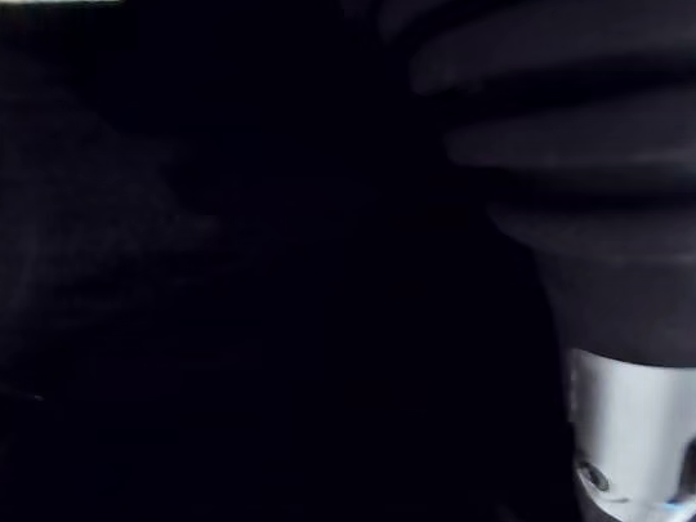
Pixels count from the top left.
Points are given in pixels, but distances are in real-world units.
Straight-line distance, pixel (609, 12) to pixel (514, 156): 2 centimeters.
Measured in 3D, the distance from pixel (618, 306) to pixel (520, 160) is 3 centimeters.
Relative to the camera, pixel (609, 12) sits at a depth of 5 centimeters.
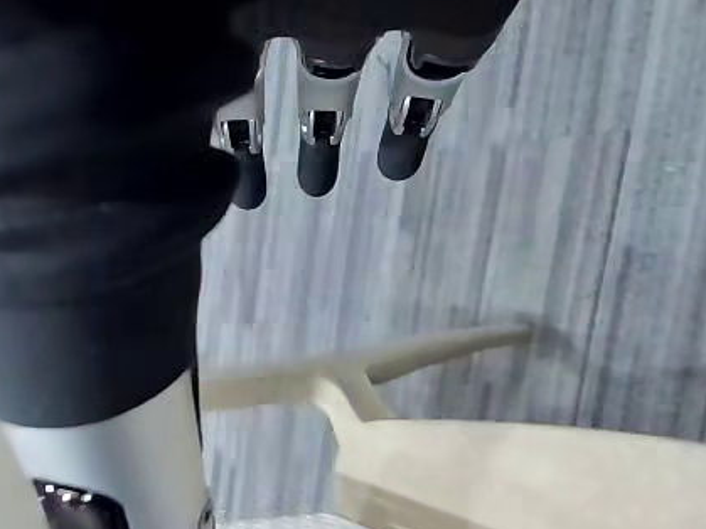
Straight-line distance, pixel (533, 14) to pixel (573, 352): 44 centimeters.
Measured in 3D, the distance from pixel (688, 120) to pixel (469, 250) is 29 centimeters.
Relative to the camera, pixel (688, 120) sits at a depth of 58 centimeters.
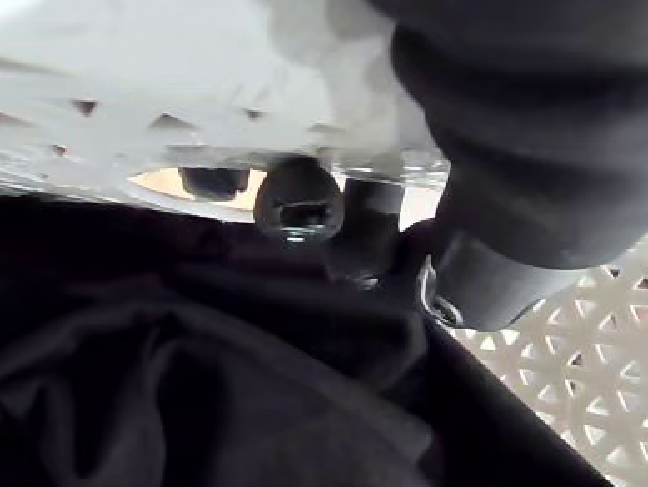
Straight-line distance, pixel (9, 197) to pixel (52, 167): 5 centimeters.
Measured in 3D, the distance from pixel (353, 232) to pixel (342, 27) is 7 centimeters.
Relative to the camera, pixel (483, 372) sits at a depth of 16 centimeters.
